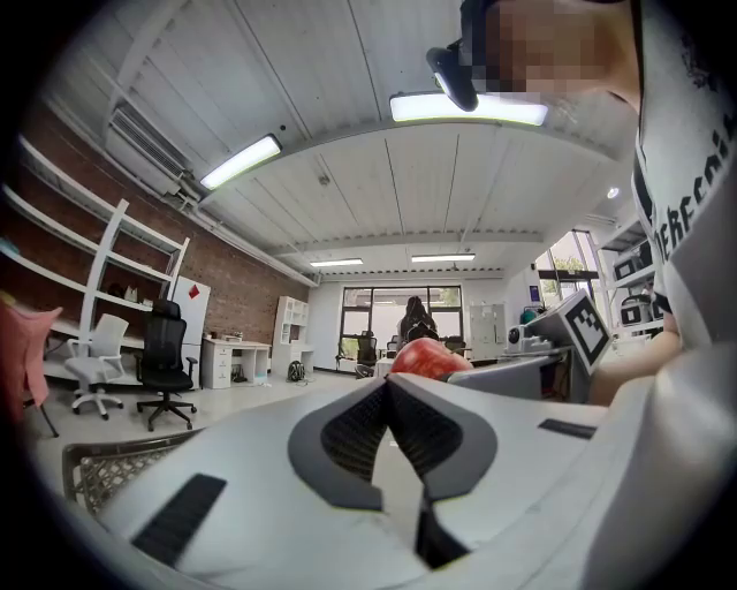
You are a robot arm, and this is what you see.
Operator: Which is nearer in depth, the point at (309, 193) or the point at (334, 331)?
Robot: point at (309, 193)
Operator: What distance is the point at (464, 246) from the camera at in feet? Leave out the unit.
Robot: 10
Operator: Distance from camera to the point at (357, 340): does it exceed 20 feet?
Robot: No
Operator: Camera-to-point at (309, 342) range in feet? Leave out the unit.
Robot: 14
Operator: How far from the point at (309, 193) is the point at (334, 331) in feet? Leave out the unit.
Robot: 11
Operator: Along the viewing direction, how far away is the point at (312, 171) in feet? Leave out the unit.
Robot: 6
